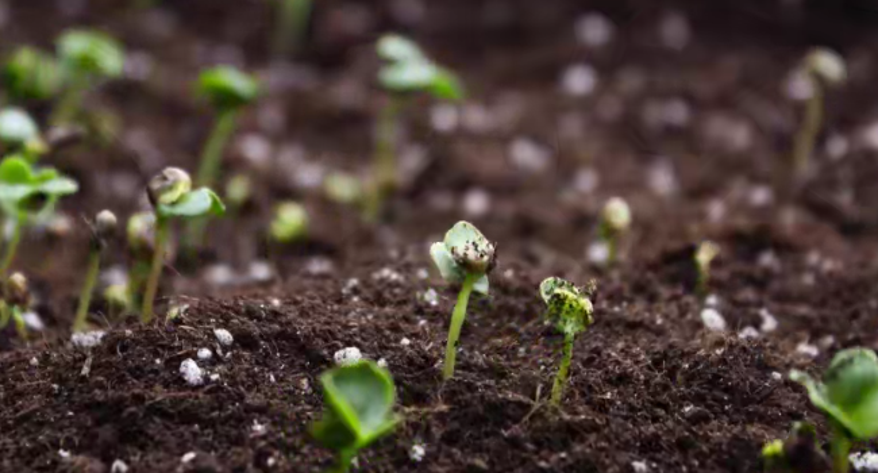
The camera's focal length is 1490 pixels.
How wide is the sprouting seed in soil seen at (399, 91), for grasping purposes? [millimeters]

19 mm.

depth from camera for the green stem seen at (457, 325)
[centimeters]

27.6 cm.

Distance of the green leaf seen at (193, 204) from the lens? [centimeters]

28.6 cm.

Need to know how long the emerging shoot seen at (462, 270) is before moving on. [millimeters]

29 mm.

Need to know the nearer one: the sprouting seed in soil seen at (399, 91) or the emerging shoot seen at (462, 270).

The emerging shoot.

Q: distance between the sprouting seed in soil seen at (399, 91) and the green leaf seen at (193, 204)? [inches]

4.4 in.

